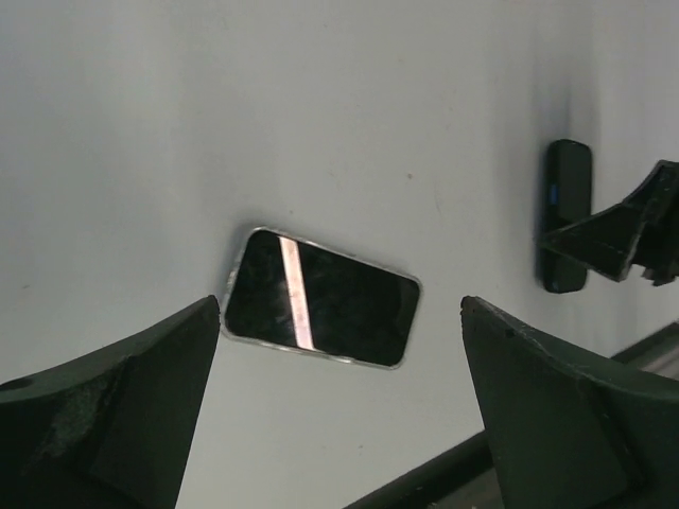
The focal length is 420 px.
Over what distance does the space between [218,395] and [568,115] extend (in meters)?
0.418

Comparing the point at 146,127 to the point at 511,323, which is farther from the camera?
the point at 146,127

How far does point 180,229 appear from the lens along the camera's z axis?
0.793 feet

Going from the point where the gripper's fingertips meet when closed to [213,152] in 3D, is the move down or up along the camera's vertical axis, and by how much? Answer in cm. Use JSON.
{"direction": "up", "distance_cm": 8.1}

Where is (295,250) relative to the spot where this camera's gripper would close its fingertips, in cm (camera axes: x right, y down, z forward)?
(-3.0, -2.2, 12.7)

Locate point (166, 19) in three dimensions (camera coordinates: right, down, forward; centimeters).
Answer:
(-9.9, -13.3, 22.8)

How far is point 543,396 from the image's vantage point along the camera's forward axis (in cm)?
8.7

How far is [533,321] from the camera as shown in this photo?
16.56 inches

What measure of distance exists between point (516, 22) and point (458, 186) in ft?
0.534

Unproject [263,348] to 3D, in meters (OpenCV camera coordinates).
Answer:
(-0.053, 0.060, 0.275)

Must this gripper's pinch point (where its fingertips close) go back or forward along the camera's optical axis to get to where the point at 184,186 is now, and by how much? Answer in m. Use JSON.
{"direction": "forward", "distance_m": 0.091}

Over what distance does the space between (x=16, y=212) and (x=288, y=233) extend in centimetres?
14.4

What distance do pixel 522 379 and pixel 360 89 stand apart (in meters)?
0.249

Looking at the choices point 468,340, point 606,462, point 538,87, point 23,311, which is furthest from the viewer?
point 538,87

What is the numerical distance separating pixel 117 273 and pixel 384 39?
240 millimetres

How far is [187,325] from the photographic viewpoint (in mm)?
120

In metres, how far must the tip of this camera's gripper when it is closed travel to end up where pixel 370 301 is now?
0.165

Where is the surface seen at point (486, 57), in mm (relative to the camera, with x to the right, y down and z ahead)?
(123, -172, 354)

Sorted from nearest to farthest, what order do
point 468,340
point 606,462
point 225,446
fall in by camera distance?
1. point 606,462
2. point 468,340
3. point 225,446

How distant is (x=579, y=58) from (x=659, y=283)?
0.790ft

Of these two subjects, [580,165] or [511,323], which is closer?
[511,323]

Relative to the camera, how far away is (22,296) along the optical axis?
0.206 meters

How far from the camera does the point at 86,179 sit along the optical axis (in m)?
0.215

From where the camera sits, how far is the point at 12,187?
200 millimetres

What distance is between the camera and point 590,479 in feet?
0.236

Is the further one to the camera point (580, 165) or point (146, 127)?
point (580, 165)

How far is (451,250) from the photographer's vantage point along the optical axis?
353 millimetres
